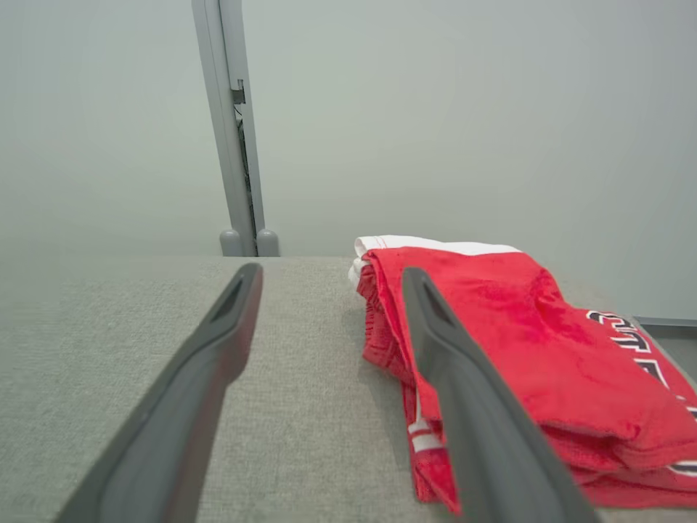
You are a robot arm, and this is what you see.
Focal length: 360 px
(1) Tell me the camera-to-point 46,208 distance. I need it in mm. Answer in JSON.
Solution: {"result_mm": 640}
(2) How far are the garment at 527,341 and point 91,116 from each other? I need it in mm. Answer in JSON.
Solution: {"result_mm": 680}
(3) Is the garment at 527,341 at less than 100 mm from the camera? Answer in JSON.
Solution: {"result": false}
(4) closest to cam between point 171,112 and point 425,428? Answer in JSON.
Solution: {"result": "point 425,428"}
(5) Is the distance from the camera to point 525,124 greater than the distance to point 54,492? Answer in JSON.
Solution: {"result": true}
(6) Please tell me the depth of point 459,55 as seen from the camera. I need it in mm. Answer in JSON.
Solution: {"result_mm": 503}
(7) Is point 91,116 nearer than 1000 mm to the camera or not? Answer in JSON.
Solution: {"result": true}
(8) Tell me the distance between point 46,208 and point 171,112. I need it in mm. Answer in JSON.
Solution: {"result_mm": 336}
